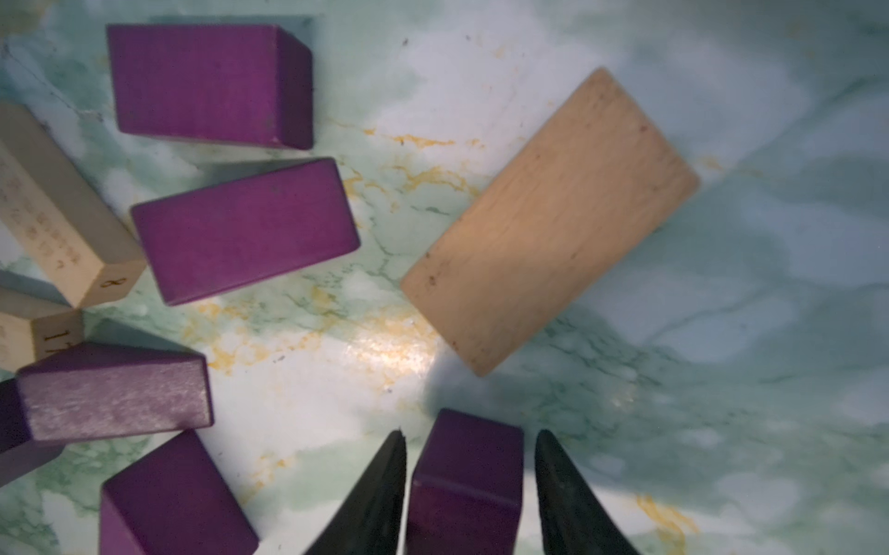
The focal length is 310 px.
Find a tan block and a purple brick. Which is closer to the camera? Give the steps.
Tan block: pixel (597, 180), depth ≈ 6.4 cm
Purple brick: pixel (208, 83), depth ≈ 9.1 cm
Depths: 6.4 < 9.1
Answer: tan block
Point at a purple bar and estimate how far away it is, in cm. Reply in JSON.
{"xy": [226, 236], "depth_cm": 9.5}
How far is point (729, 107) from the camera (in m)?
0.082
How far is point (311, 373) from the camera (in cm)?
11.6
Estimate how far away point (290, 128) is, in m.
0.092
